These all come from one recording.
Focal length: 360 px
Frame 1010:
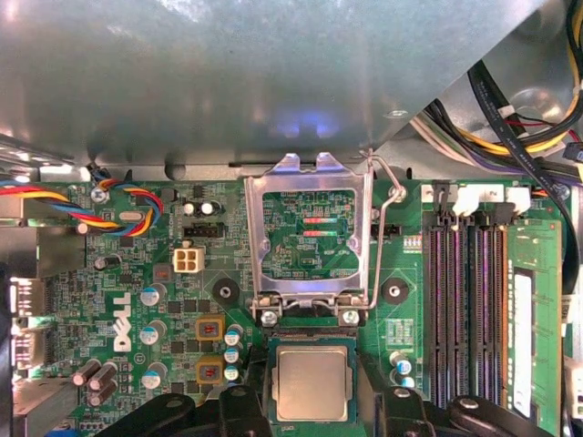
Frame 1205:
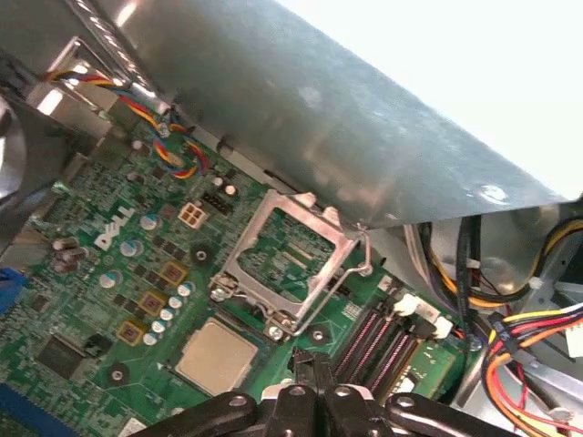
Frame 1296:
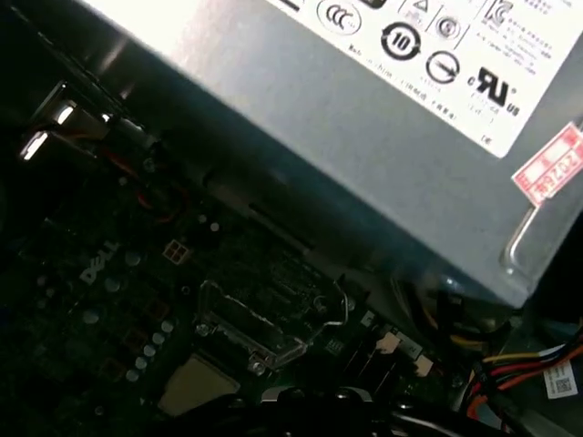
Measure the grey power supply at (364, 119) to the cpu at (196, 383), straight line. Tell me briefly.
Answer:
Approximately 6.8 inches.
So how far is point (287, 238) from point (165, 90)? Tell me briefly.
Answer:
Around 5.1 inches.
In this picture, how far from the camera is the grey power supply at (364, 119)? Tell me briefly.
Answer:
It's 2.3 inches away.
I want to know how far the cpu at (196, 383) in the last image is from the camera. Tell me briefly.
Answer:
Approximately 7.3 inches.
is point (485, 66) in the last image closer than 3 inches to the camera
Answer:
Yes.
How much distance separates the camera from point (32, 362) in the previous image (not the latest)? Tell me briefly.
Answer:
That's 7.2 inches.
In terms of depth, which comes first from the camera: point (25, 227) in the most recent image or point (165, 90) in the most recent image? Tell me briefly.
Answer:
It looks like point (165, 90) in the most recent image is nearer.
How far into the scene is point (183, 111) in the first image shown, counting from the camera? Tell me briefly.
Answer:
About 3.5 inches.
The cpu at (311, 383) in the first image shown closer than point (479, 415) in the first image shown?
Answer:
No.
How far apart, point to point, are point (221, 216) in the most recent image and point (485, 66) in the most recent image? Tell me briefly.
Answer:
Roughly 6.2 inches.
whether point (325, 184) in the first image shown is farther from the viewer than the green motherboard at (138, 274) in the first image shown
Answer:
No.
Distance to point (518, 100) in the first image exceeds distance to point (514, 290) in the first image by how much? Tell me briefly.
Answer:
1.1 inches more distance.
